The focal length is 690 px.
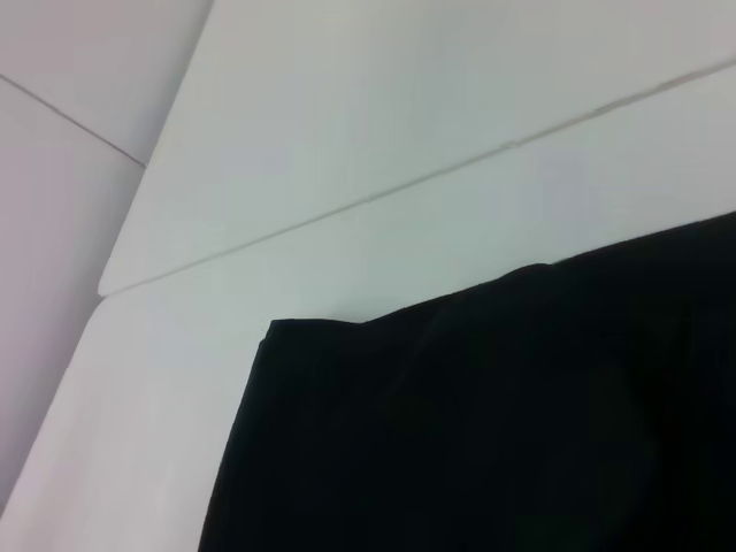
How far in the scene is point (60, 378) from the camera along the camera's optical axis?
0.718 metres

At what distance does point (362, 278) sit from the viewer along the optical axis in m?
0.401

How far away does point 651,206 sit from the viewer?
286 mm

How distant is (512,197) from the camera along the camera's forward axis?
345 millimetres

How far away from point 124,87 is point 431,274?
590mm

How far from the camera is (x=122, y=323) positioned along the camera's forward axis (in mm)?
630

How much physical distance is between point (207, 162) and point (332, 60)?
0.168 m

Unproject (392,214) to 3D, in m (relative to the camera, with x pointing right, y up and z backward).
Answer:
(0.011, 0.038, -0.409)

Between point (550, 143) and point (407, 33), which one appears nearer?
point (550, 143)

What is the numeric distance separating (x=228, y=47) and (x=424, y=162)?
44.5 centimetres

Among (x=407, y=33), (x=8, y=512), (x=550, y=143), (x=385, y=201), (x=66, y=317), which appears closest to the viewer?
(x=550, y=143)

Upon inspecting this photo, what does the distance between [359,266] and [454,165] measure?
8.0 centimetres

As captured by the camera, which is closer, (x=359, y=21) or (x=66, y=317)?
(x=359, y=21)

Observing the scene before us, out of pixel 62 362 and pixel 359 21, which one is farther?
pixel 62 362

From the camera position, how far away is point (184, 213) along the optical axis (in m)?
0.639

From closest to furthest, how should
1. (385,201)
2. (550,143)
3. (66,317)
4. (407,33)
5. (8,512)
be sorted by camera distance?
(550,143) → (385,201) → (407,33) → (8,512) → (66,317)

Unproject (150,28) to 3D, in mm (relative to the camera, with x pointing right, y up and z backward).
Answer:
(-267, 298, -838)

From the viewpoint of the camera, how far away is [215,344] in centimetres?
48.7

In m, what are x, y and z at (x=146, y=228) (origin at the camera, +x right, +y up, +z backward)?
(-0.226, 0.049, -0.693)

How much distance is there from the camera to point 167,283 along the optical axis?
23.65 inches

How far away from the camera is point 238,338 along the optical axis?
0.468 metres

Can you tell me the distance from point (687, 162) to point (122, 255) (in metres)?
0.569

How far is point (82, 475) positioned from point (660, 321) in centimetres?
46.1
